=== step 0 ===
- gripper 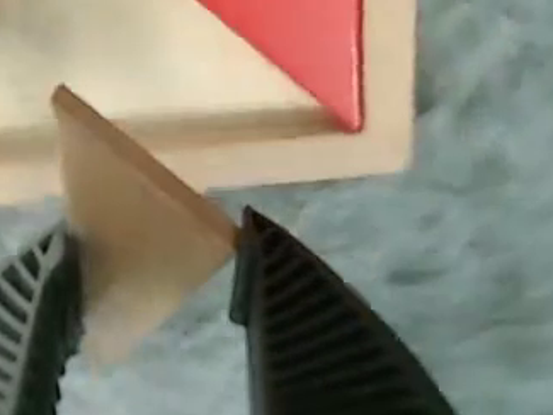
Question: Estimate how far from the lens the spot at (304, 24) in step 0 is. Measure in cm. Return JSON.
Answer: {"answer_cm": 14.3}

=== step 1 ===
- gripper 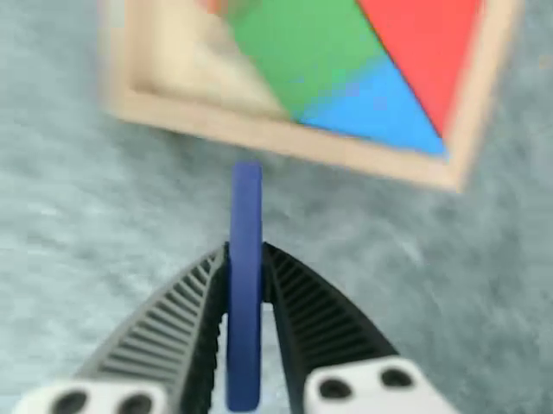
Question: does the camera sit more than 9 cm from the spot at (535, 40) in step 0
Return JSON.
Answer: {"answer": true}

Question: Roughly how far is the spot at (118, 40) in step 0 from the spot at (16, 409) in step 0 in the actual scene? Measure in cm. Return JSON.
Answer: {"answer_cm": 8.3}

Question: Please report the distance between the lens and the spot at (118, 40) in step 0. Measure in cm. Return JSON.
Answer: {"answer_cm": 14.8}

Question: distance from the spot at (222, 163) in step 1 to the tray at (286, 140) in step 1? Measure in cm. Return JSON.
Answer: {"answer_cm": 3.0}

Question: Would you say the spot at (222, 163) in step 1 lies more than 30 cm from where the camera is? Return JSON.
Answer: {"answer": false}

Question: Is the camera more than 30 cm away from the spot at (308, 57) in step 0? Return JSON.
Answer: {"answer": false}

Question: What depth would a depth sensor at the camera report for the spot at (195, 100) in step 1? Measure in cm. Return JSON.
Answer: {"answer_cm": 14.4}

